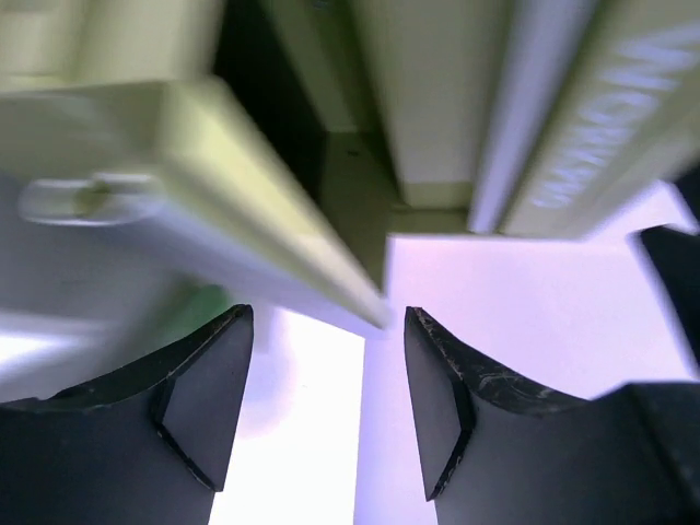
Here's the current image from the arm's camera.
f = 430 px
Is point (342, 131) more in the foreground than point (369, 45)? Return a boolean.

false

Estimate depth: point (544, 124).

It's about 14.6 centimeters away.

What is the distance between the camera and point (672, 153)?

16.0 centimeters from the camera.

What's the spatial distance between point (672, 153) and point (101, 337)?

It's about 21.6 centimeters.

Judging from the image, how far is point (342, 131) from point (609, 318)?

roughly 50.3 centimeters

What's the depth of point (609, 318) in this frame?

Looks like 59.3 centimeters.

